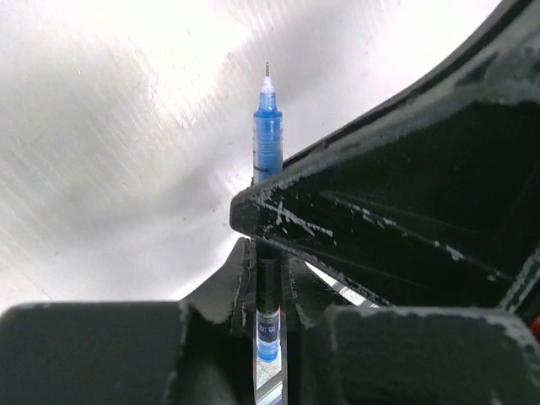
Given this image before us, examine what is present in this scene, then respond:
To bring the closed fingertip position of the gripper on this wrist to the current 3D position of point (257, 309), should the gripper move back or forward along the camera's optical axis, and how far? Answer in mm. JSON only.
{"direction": "back", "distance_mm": 20}

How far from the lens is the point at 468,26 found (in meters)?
0.20

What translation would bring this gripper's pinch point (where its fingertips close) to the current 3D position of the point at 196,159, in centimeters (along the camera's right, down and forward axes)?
(-3.6, -4.0, 0.9)

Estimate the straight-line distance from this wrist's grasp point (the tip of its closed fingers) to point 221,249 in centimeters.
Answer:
3.7

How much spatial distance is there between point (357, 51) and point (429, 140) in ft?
0.39

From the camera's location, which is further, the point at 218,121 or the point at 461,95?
the point at 218,121

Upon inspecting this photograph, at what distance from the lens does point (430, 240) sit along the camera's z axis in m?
0.09

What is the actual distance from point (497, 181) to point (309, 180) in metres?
0.05

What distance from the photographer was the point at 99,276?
0.509ft

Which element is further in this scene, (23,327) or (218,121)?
(218,121)

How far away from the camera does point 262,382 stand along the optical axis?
214 millimetres

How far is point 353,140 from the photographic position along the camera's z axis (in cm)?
9.0

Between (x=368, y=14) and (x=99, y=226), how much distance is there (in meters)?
0.17

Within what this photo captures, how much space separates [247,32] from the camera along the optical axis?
0.502 ft

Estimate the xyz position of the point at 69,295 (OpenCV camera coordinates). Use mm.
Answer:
(-93, 42, 152)

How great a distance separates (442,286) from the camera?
8.9cm

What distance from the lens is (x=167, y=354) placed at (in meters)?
0.03

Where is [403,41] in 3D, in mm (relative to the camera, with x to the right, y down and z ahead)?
(76, -93, 186)

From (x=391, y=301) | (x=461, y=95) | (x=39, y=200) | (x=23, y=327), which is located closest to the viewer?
(x=23, y=327)

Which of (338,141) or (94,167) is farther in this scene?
(94,167)

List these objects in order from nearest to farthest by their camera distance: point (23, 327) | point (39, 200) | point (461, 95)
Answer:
point (23, 327) < point (461, 95) < point (39, 200)

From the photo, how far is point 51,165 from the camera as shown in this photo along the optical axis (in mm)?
136

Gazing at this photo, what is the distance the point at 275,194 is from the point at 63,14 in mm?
109

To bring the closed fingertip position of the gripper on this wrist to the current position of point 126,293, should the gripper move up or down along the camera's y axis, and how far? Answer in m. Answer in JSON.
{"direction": "down", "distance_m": 0.025}

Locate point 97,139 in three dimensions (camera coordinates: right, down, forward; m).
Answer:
(-0.074, -0.028, 0.141)

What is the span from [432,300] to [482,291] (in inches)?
0.50
